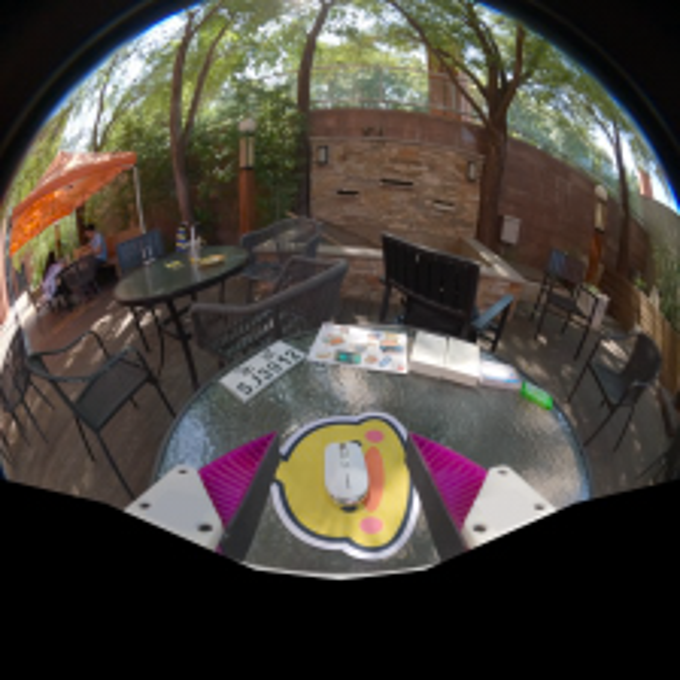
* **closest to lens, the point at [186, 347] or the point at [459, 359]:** the point at [459, 359]
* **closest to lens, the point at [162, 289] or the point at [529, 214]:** the point at [162, 289]
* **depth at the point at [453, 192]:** 3.28 m
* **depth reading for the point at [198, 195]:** 3.35 m
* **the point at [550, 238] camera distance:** 3.34 m
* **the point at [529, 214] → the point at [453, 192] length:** 1.54 m
